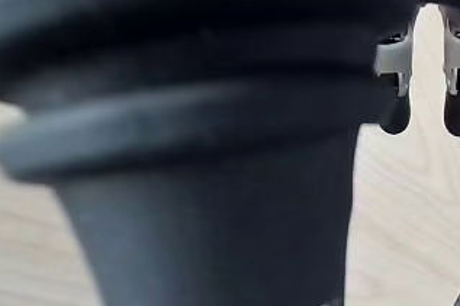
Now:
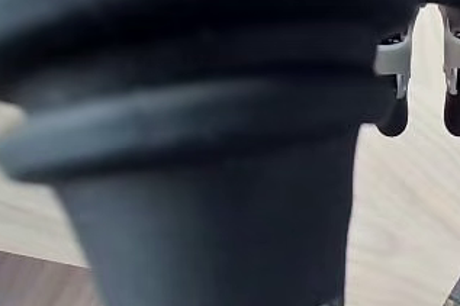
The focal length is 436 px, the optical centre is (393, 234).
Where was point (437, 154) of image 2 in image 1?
[415, 201]
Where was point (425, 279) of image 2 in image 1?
out of view
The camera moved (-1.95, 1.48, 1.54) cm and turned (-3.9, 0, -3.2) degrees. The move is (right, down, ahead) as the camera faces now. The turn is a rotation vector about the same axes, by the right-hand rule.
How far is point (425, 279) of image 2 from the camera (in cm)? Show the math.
In image 1: out of view, so can't triangulate
Depth by eye ≈ 54.4 cm
